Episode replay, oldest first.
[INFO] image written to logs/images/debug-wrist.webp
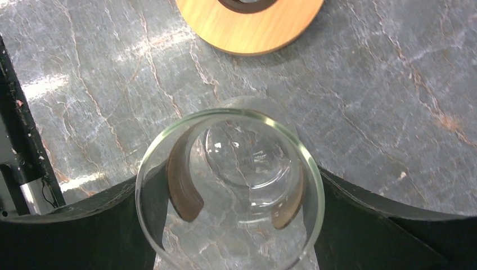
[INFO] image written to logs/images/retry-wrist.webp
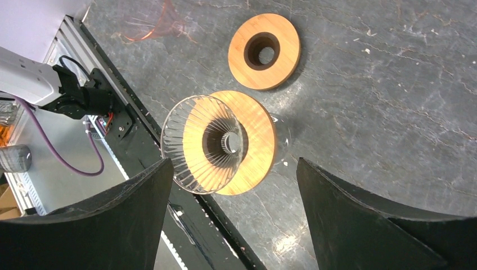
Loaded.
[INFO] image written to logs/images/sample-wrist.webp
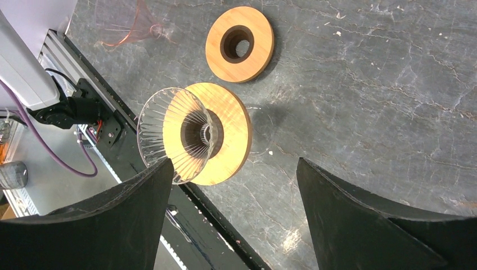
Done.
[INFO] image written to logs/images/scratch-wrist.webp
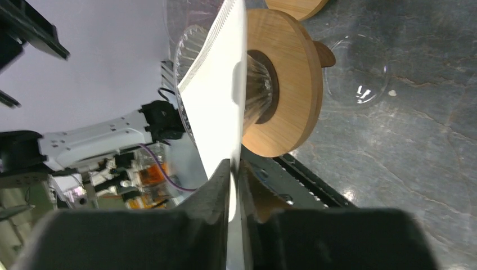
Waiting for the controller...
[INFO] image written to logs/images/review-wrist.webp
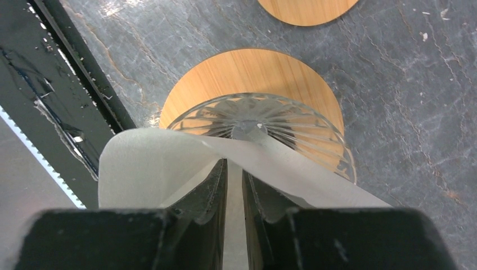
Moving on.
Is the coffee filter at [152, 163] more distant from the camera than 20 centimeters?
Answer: No
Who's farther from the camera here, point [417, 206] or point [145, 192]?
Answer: Given point [417, 206] and point [145, 192], the farther one from the lens is point [417, 206].
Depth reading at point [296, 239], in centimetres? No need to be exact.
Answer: Seen from the camera, point [296, 239] lies at a depth of 3 centimeters.
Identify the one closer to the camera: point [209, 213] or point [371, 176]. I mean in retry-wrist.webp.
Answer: Depth-wise, of point [209, 213] and point [371, 176], the nearer is point [371, 176].
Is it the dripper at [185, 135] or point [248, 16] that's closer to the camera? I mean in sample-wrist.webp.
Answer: Looking at the dripper at [185, 135] and point [248, 16], the camera sits closer to the dripper at [185, 135].
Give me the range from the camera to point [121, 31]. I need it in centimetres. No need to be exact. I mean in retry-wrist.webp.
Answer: The distance from the camera to point [121, 31] comes out to 57 centimeters.
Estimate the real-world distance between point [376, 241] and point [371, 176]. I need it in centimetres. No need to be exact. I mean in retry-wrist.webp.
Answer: A straight line from point [376, 241] to point [371, 176] would be 31 centimeters long.
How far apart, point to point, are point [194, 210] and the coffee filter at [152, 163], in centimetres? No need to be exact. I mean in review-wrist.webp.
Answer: The straight-line distance between point [194, 210] and the coffee filter at [152, 163] is 8 centimeters.
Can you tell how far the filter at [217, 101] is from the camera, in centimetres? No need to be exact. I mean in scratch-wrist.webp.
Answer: Measured from the camera, the filter at [217, 101] is 15 centimeters away.
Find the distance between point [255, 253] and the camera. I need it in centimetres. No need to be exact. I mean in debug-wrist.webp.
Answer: From where the picture was taken, point [255, 253] is about 23 centimeters away.
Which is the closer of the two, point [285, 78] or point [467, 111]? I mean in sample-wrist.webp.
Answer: Between point [285, 78] and point [467, 111], the one more in the foreground is point [467, 111].
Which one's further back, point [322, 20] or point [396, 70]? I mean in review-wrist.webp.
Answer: Comparing how far point [322, 20] and point [396, 70] are from the camera, the farther is point [396, 70].
